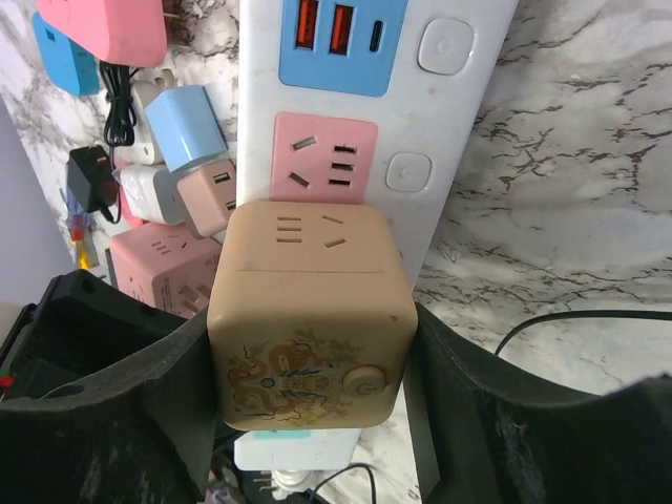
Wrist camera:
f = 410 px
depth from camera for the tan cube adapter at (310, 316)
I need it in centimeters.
10 centimeters
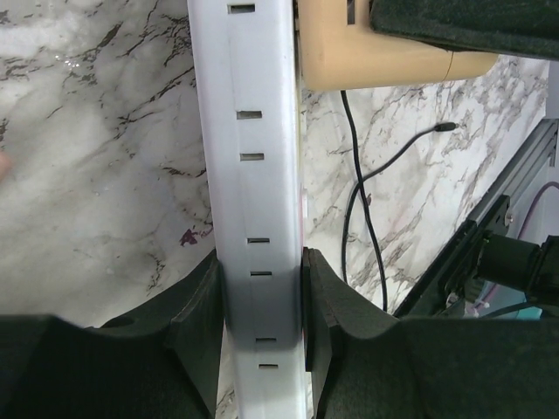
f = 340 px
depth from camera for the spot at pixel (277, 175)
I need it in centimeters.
11 centimeters
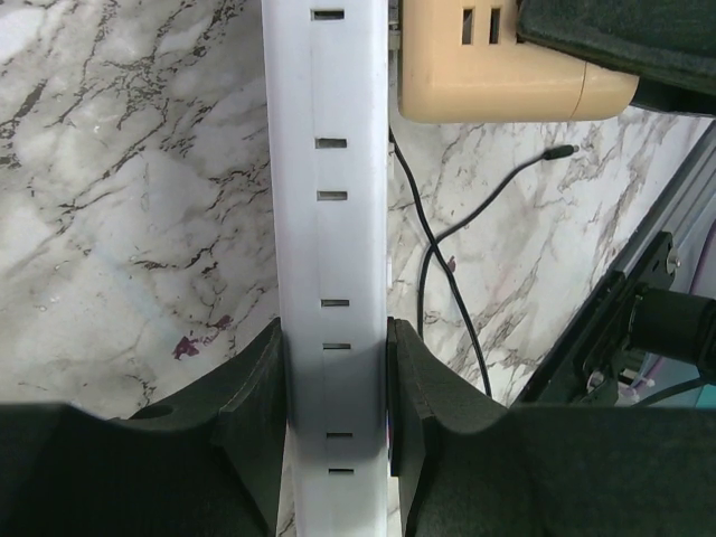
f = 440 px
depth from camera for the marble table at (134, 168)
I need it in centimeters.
15 centimeters
